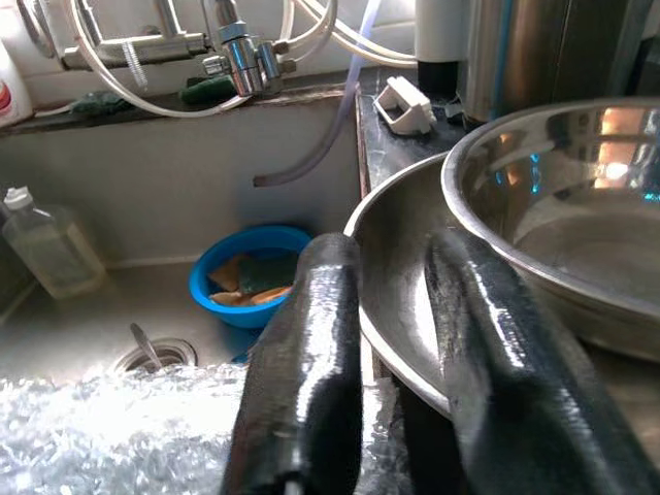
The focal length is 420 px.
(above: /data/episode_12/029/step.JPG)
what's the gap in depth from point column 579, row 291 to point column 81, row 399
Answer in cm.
~3.1 centimetres
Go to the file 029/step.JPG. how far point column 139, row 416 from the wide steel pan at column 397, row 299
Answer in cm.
~9.9 centimetres
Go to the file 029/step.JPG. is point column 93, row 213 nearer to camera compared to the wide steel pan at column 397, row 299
No
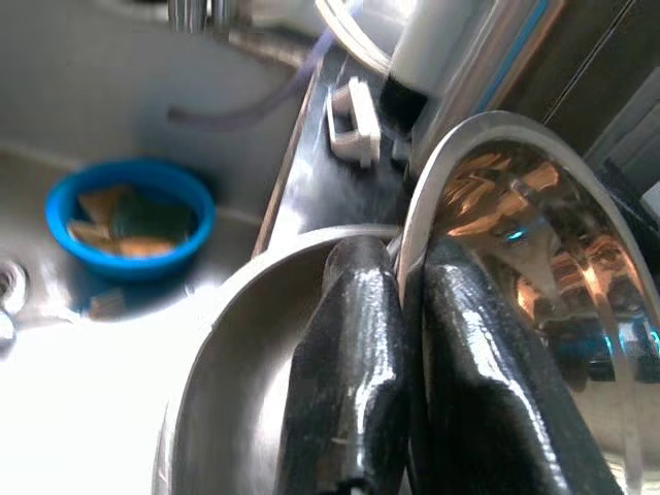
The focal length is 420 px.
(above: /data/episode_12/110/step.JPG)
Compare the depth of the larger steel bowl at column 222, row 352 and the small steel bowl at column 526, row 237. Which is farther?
The small steel bowl
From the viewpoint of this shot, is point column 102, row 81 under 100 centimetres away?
Yes
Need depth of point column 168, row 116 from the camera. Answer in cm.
~44.1 centimetres
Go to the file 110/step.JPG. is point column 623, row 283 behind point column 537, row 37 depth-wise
No
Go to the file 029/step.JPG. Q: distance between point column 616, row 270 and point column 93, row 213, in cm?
~60.1 centimetres
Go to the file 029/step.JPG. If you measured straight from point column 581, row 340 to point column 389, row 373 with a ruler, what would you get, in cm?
~6.7 centimetres
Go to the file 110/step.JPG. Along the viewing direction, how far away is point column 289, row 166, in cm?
~25.5 centimetres
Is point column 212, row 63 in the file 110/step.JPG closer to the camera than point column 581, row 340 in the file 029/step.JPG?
No
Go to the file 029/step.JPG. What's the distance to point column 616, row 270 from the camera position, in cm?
~15.9 centimetres
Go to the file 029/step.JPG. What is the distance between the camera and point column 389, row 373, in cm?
~13.0 centimetres
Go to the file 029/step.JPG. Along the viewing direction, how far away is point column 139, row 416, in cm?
~12.9 centimetres
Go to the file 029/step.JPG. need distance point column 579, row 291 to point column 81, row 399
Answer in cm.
~15.6 centimetres
